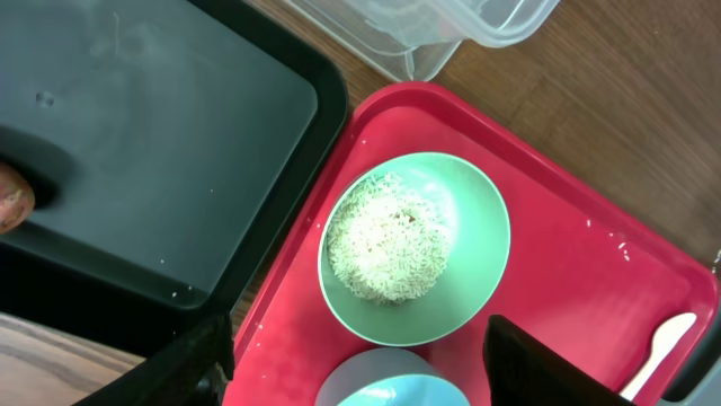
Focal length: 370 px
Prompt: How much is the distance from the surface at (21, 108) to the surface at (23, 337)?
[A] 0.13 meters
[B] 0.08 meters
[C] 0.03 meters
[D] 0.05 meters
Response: [A] 0.13 meters

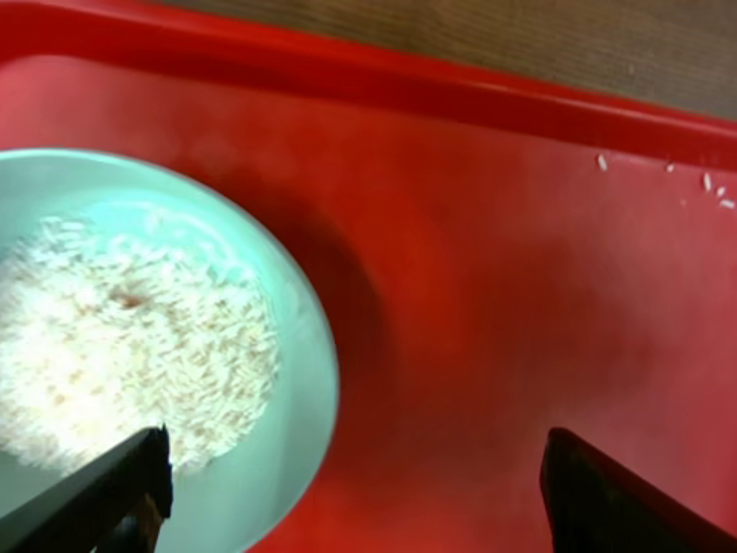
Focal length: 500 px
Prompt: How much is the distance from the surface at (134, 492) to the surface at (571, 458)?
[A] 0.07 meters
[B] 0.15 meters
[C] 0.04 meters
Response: [A] 0.07 meters

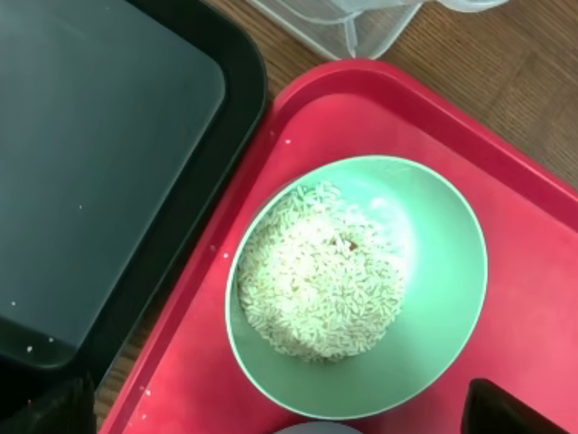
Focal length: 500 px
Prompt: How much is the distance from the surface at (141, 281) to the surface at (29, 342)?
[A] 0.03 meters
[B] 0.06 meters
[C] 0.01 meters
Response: [B] 0.06 meters

